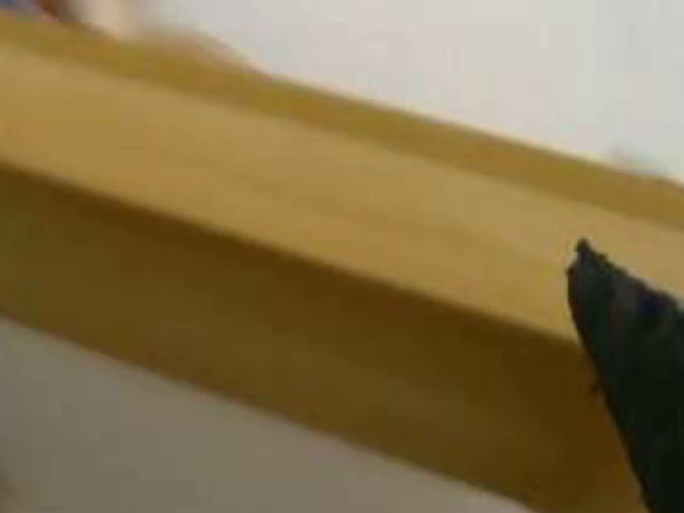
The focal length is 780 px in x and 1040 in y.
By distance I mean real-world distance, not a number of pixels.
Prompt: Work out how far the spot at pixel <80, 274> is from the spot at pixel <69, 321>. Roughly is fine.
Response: 49 mm

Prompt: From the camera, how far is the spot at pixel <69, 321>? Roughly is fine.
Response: 1002 mm

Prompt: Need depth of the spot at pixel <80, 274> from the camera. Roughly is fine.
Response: 1007 mm

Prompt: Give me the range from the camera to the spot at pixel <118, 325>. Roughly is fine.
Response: 1002 mm

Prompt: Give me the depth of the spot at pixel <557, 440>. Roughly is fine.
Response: 969 mm

